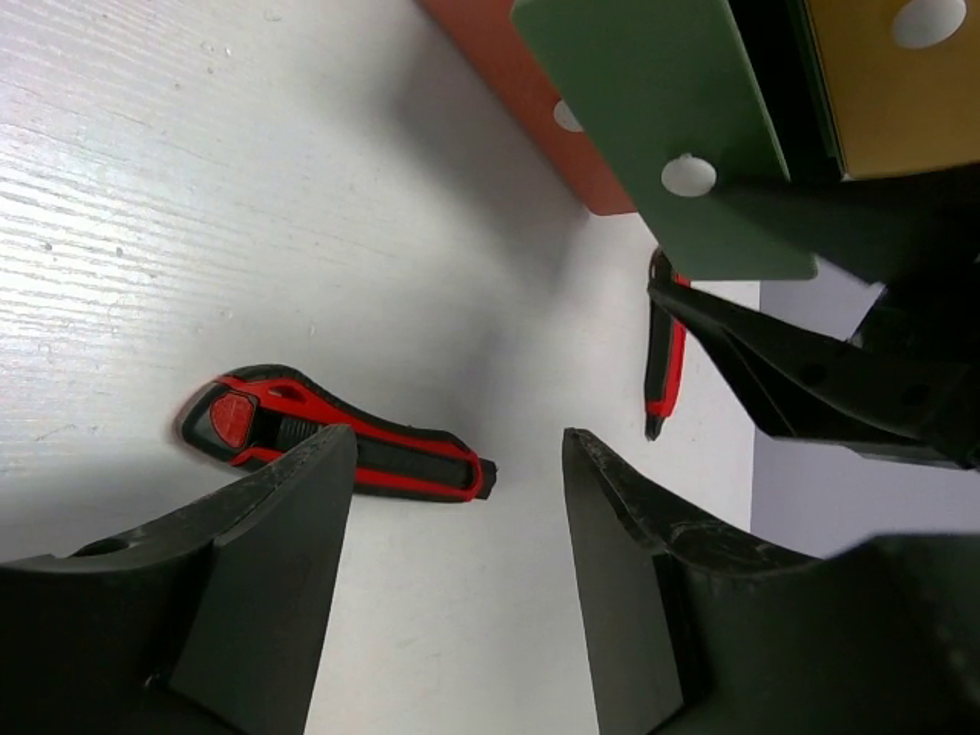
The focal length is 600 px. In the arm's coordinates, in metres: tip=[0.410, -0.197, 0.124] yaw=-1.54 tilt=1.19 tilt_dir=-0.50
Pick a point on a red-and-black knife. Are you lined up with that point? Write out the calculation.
Red-and-black knife: pixel (253, 412)
Going straight down, the gripper lands at: (257, 428)
Error right in the picture ≈ -0.002 m
Error up in the picture ≈ 0.005 m
Picture right, in the arm's axes = (cos(yaw), sin(yaw)) = (cos(-1.54), sin(-1.54)) = (0.031, -1.000)
Picture up, in the arm's axes = (-sin(yaw), cos(yaw)) = (1.000, 0.031)
Move = error right × picture right + error up × picture up = -0.002 × (0.031, -1.000) + 0.005 × (1.000, 0.031) = (0.005, 0.002) m
Goal = tip + move = (0.410, -0.197) + (0.005, 0.002) = (0.415, -0.195) m
Distance to move = √(0.005² + 0.002²) = 0.005 m
Lined up (within 0.02 m)? 0.005 < 0.02, so yes
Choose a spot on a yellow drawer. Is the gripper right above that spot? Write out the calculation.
Yellow drawer: pixel (904, 103)
Going straight down, the gripper lands at: (257, 428)
Error right in the picture ≈ 0.203 m
Error up in the picture ≈ 0.141 m
Picture right, in the arm's axes = (cos(yaw), sin(yaw)) = (cos(-1.54), sin(-1.54)) = (0.031, -1.000)
Picture up, in the arm's axes = (-sin(yaw), cos(yaw)) = (1.000, 0.031)
Move = error right × picture right + error up × picture up = 0.203 × (0.031, -1.000) + 0.141 × (1.000, 0.031) = (0.147, -0.199) m
Goal = tip + move = (0.410, -0.197) + (0.147, -0.199) = (0.557, -0.396) m
Distance to move = √(0.147² + (-0.199)²) = 0.247 m
Lined up (within 0.02 m)? 0.247 ≥ 0.02, so no
